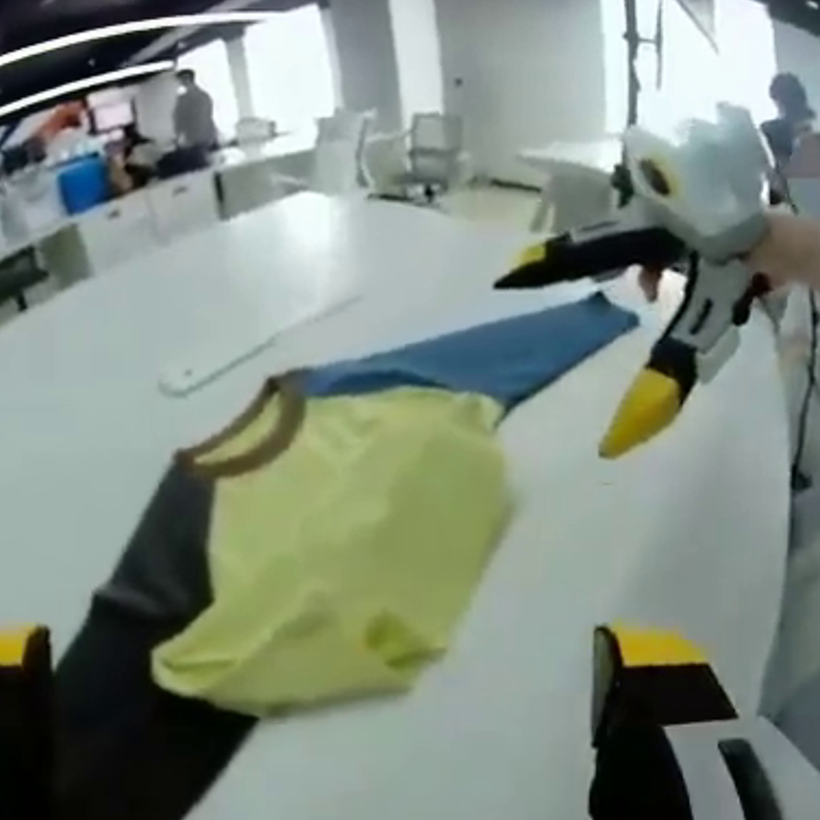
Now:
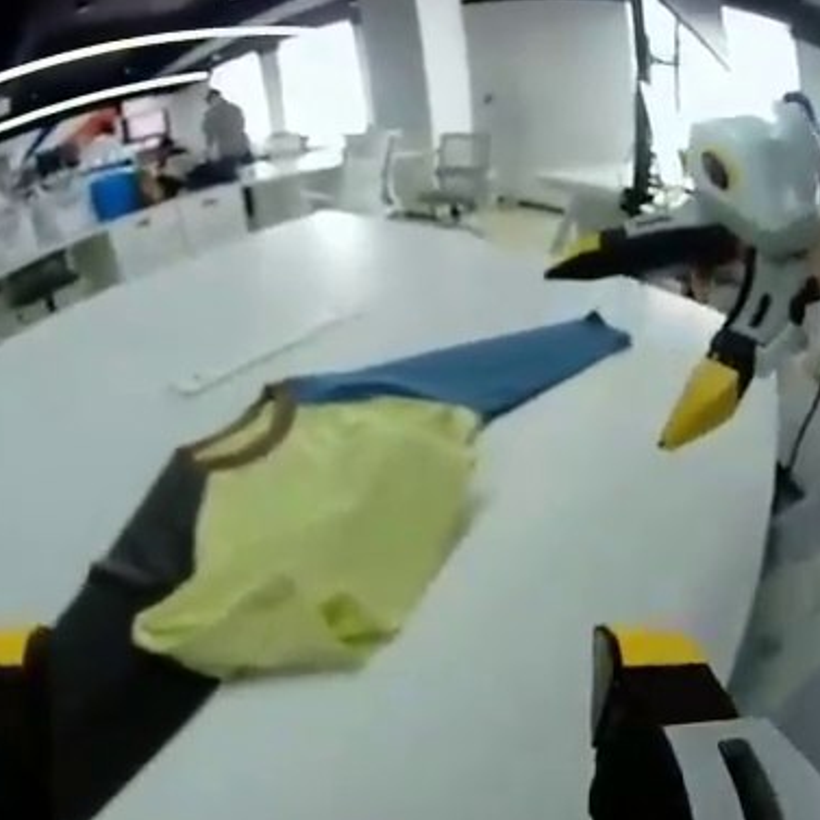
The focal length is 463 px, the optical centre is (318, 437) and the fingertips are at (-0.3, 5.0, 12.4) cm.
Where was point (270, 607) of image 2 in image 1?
[305, 635]
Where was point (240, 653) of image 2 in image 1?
[277, 688]
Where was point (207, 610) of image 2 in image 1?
[235, 642]
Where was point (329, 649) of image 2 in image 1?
[374, 675]
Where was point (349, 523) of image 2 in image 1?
[377, 530]
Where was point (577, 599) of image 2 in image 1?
[622, 601]
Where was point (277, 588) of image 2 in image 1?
[311, 612]
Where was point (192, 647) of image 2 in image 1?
[223, 686]
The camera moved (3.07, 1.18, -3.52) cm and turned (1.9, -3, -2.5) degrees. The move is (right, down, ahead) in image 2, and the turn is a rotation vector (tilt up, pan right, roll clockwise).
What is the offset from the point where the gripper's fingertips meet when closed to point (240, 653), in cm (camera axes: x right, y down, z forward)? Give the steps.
In image 1: (277, 688)
Lens distortion: too large to triangulate
Estimated depth ≈ 25.0 cm
Right of the camera ≈ -4.6 cm
Down from the camera ≈ 12.8 cm
From the fingertips = (right, down, depth) − fingertips = (-4.6, 12.8, 25.0) − (-0.3, 5.0, 12.4) = (-4.3, 7.8, 12.6) cm
If I closed now, would that point be between the fingertips? no
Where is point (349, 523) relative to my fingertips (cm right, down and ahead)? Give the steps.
In image 1: (377, 530)
Lens distortion: small
Corrected for the turn = (377, 530) rotated by (-1.9, 3, 2.5) degrees = (398, 550)
Parallax in x = 398 − 349 = 49 px
Pixels from centre = 398 − 318 = 80 px
Depth = (focal length × move right − pixels from centre × move ahead) / parallax = (463 × 3.07 − 80 × (-3.52)) / 49 = (1421.41 − (-281.6)) / 49 = 1703.01 / 49 = 34.8 cm
Right of the camera = (x − centre x) × depth / focal length = (349 − 318) × 34.8 / 463 = 2.3 cm
Down from the camera = (y − centre y) × depth / focal length = (523 − 437) × 34.8 / 463 = 6.5 cm
From the fingertips = (right, down, depth) − fingertips = (2.3, 6.5, 34.8) − (-0.3, 5.0, 12.4) = (2.6, 1.5, 22.4) cm
If I closed now, would that point be between the fingertips? no
